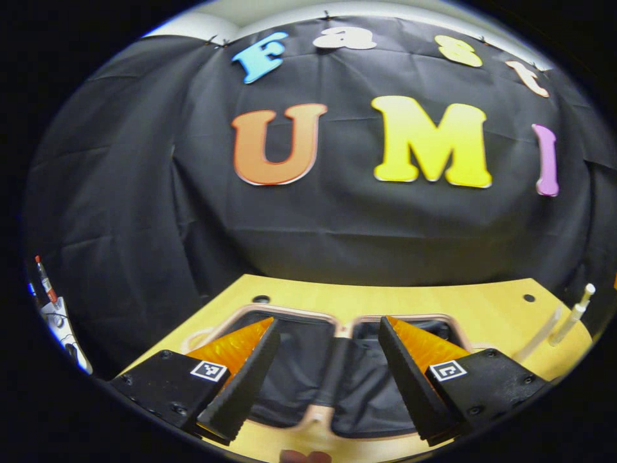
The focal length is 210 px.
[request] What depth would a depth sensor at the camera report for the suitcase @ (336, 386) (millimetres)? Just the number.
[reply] 193
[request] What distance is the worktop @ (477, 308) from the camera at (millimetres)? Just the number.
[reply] 353
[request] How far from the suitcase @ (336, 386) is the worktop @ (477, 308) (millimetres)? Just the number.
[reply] 433
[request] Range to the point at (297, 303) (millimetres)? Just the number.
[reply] 493
